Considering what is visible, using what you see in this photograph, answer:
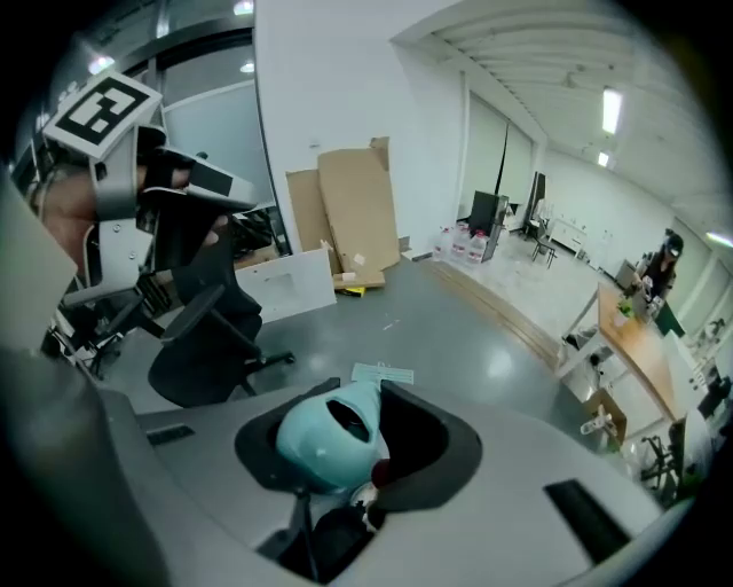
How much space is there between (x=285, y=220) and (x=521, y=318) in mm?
2575

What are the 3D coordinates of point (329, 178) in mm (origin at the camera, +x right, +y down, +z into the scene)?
(-317, -968, 1290)

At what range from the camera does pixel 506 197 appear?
198.5cm

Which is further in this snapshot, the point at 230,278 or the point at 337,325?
the point at 337,325

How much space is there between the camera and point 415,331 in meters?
1.231

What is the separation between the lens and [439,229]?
93.64 inches

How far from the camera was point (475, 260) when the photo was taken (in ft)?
7.909

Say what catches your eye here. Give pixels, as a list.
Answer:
- handle (326,441)

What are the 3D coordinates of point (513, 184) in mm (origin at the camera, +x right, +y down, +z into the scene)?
(3545, -2633, 3020)

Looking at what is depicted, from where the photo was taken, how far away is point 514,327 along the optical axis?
1.370 m

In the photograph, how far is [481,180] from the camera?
2515 millimetres

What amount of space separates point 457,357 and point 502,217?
8.252 feet

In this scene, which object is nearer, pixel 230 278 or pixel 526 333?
pixel 230 278

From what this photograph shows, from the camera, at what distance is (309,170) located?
121.8 cm

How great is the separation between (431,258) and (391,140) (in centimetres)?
170.5

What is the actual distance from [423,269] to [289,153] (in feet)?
5.712

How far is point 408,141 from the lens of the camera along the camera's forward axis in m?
1.426

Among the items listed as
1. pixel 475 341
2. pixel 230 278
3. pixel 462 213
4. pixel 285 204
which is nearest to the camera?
pixel 230 278
